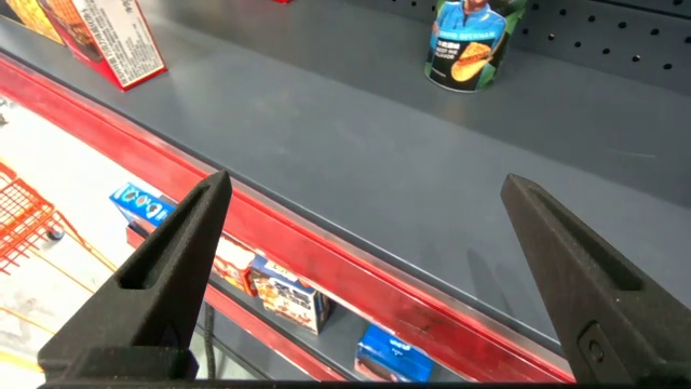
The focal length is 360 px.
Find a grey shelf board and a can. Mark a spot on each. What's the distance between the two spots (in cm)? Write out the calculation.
Grey shelf board: pixel (294, 96), depth ≈ 32.4 cm
Can: pixel (473, 26), depth ≈ 28.7 cm
Gap across the image ≈ 15.8 cm
Depth gap = 32.4 - 28.7 = 3.7 cm
Distance = √(gap across the image² + depth gap²) = √(15.8² + 3.7²) = 16.2 cm
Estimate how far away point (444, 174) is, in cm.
27.2
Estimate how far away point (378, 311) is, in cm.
23.8
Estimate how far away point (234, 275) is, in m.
0.59
